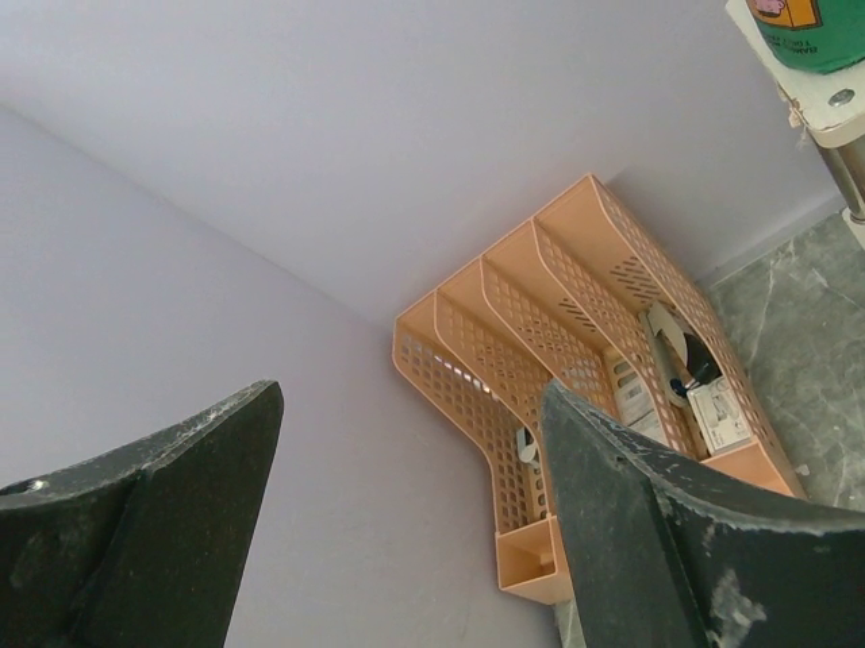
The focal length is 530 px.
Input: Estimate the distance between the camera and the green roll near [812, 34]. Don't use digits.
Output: two hundred ninety-three millimetres
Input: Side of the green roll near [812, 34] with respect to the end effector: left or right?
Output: right
